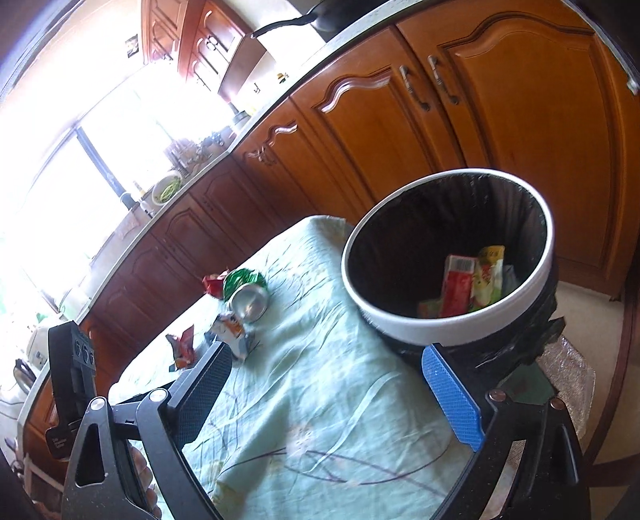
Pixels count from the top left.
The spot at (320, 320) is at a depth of 24 centimetres.
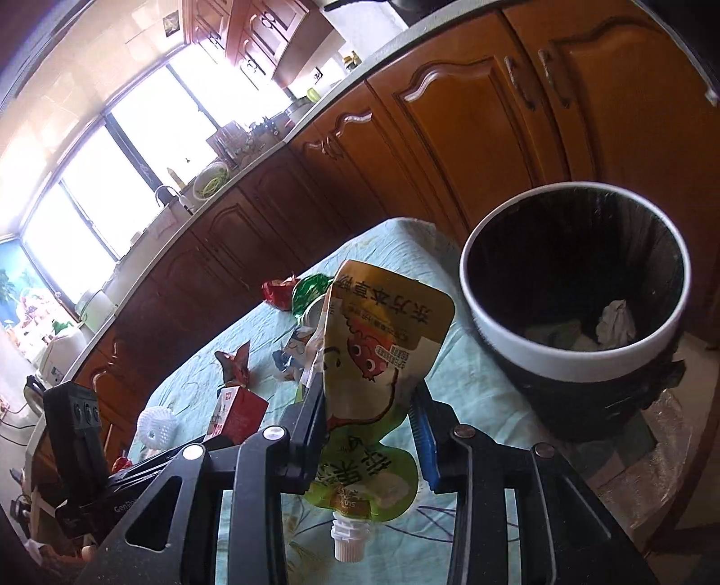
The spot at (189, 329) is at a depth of 137 centimetres.
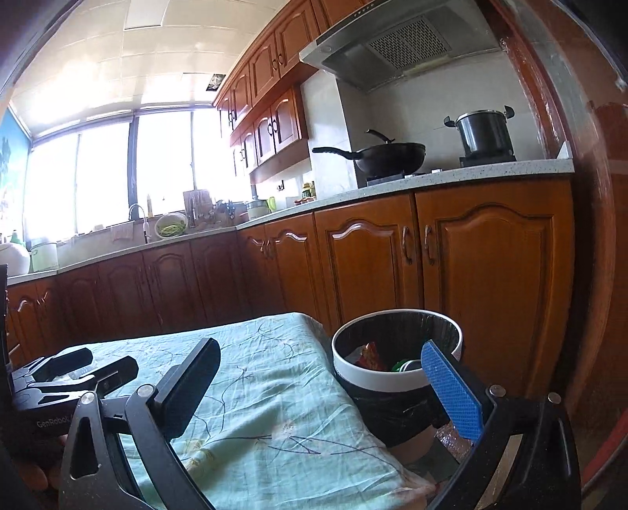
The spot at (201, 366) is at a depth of 9 centimetres.
